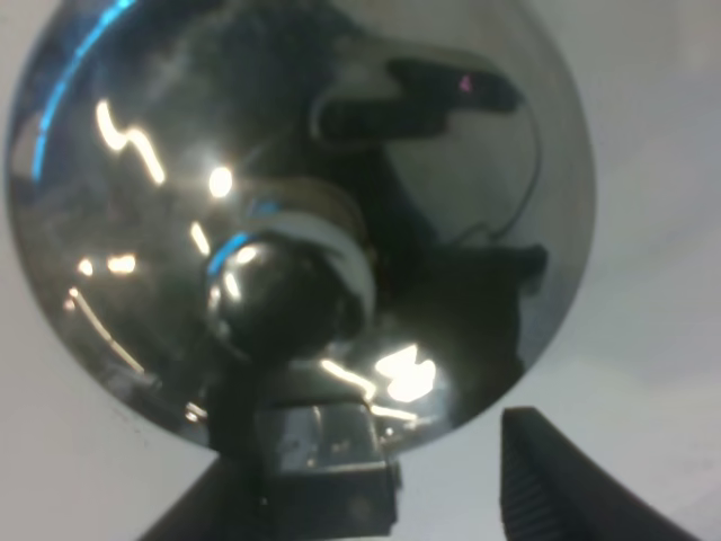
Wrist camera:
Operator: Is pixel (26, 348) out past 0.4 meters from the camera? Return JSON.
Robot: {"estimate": false}
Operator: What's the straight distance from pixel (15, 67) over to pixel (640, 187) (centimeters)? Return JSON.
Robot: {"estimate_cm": 16.2}
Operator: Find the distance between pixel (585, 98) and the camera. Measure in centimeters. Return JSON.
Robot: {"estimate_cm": 17.8}
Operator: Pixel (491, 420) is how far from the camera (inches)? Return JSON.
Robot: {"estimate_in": 8.4}
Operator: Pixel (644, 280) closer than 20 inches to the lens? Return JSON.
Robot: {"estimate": true}
